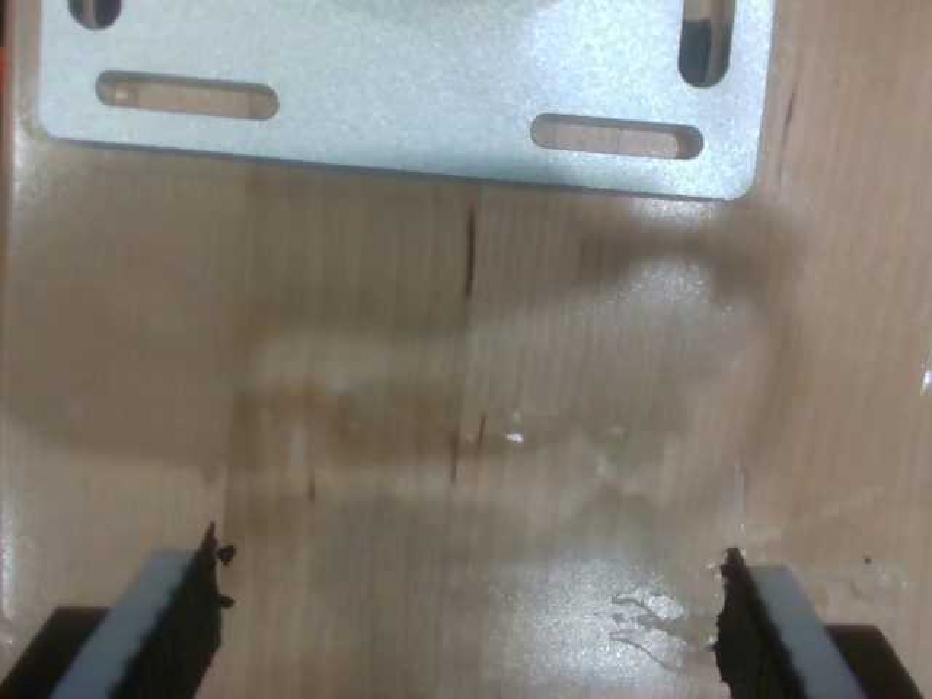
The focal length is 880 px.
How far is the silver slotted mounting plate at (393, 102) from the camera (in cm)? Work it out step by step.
Actual span ≈ 12.8 cm
Opposite edges: (37, 99), (763, 99)
Span in the image = 763 − 37 = 726 px
Depth = focal length × actual span / span in the image = 880 × 12.8 / 726 = 15.5 cm
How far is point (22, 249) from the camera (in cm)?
16.3
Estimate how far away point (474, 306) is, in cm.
17.0
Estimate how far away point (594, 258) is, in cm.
16.9
